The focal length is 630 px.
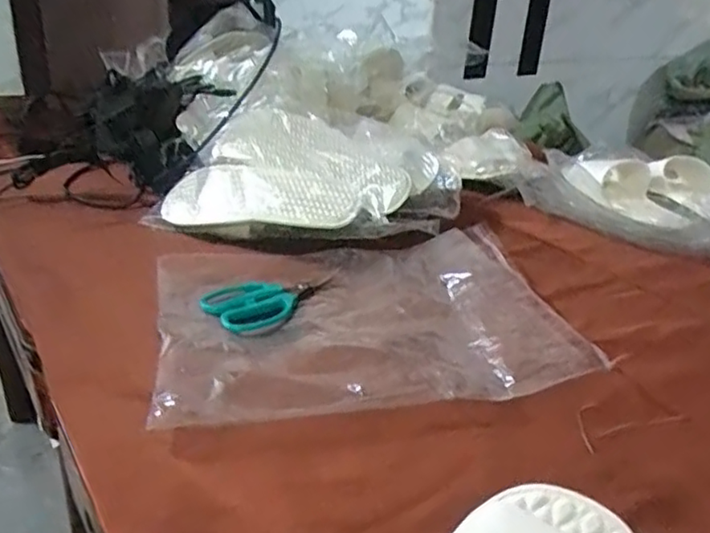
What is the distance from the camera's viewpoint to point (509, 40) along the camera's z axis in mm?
2189

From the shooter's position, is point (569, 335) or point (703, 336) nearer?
point (569, 335)

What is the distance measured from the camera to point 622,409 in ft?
1.718

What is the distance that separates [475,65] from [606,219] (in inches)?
55.78

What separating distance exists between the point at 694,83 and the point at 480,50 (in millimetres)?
1023

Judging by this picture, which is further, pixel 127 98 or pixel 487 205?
pixel 127 98

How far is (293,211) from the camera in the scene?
745 mm

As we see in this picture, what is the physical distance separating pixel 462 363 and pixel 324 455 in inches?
6.03

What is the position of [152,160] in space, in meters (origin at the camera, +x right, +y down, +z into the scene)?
(-0.294, -0.153, 0.915)

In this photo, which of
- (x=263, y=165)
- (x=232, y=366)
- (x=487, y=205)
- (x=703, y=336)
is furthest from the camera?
(x=487, y=205)

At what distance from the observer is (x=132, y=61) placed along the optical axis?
1286 millimetres

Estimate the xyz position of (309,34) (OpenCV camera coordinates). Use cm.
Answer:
(-8.6, -43.8, 119.4)

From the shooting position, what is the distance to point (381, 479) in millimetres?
435

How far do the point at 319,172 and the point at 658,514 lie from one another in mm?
512

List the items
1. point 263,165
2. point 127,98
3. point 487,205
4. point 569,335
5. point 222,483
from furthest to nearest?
point 127,98 → point 487,205 → point 263,165 → point 569,335 → point 222,483

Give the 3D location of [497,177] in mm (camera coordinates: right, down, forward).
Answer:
(215, -134, 951)

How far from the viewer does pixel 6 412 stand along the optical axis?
1.656 meters

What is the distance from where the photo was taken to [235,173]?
804 mm

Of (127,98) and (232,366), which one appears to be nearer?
(232,366)

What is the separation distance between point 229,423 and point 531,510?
0.715 feet

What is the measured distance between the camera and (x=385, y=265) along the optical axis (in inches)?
28.06

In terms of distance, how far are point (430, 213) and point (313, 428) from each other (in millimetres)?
401

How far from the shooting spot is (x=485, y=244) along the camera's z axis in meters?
0.729
